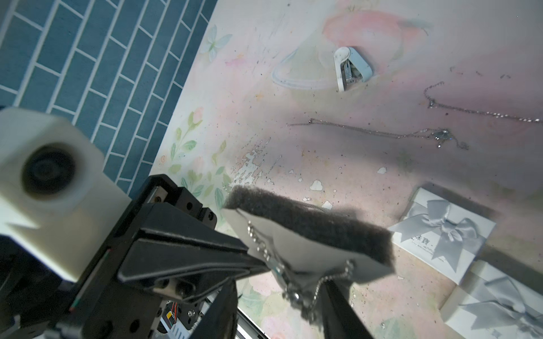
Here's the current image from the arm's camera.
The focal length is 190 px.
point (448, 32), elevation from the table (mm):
0
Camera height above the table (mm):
317
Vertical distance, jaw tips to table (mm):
224
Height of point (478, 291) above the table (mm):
33
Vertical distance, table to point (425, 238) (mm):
26
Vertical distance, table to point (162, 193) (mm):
234
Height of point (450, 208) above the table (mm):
19
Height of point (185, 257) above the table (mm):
237
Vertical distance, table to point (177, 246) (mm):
240
